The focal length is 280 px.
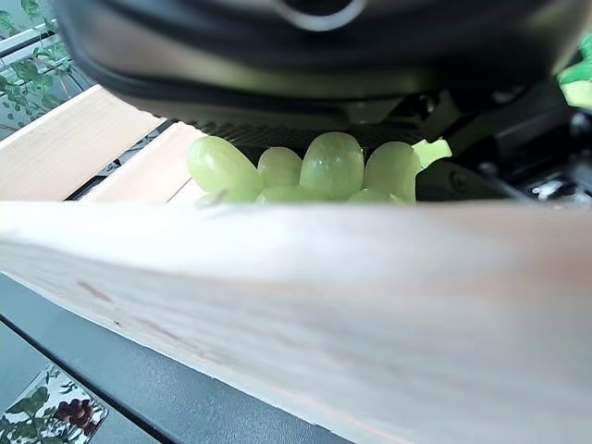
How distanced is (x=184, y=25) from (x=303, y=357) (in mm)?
78

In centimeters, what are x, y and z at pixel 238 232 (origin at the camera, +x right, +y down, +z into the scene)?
(-1.5, 0.1, 6.0)

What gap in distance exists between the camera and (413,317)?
47 millimetres

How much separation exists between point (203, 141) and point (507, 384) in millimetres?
95

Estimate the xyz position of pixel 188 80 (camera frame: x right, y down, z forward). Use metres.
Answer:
(-0.021, -0.026, 0.049)

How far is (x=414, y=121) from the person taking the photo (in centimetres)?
6.6

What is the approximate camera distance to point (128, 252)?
5.8 centimetres

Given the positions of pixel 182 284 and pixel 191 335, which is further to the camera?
pixel 191 335

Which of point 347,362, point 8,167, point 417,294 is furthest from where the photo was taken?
point 8,167

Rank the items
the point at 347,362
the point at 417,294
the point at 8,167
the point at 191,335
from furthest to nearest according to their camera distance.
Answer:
the point at 8,167 > the point at 191,335 > the point at 347,362 > the point at 417,294

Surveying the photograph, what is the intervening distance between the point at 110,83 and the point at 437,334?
7.3 centimetres

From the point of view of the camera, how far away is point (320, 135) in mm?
80

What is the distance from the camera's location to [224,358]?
0.11 m

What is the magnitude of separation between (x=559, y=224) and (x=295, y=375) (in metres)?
0.08

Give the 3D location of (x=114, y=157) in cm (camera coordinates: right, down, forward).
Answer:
(-20.8, -7.7, 30.0)

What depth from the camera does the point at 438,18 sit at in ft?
0.13

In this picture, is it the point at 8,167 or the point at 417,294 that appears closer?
the point at 417,294

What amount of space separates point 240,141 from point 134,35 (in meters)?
0.04

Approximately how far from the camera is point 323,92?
5.1 centimetres

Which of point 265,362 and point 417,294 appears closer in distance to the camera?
point 417,294

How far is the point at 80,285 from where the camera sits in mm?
94

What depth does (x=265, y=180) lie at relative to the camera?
9.1 cm

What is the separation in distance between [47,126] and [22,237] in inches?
9.82
